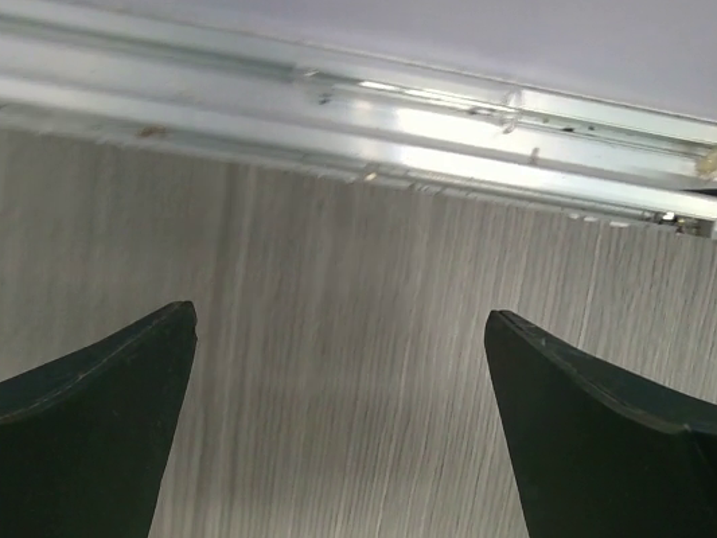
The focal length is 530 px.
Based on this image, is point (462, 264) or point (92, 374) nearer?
point (92, 374)

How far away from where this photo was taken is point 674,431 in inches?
2.65

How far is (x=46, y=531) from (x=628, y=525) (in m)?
0.086

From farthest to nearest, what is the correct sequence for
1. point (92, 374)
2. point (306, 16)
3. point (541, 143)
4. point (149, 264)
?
1. point (541, 143)
2. point (306, 16)
3. point (149, 264)
4. point (92, 374)

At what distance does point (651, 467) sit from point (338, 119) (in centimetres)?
18.7

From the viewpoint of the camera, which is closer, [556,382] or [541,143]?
[556,382]

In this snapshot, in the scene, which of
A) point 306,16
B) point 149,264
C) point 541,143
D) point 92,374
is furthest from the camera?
point 541,143

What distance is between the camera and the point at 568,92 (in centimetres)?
23.9

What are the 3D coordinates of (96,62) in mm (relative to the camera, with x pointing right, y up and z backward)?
(-108, 85, -211)

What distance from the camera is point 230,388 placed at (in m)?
0.200

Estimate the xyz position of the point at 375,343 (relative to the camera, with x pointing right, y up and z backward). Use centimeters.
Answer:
(0.7, -2.9, -20.4)

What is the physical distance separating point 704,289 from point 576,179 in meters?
0.068

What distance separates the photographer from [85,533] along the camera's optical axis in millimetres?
89

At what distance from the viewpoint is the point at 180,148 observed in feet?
0.620

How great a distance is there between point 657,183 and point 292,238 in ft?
0.553

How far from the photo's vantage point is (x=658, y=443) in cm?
6.9

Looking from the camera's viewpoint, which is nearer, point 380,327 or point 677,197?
point 380,327

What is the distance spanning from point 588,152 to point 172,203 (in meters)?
0.185

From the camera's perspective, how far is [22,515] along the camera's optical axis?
0.071 metres

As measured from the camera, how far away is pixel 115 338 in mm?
113

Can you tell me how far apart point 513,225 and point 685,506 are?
0.490 ft

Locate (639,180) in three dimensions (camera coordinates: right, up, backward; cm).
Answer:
(12.6, 4.0, -23.7)

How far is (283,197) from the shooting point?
194 millimetres
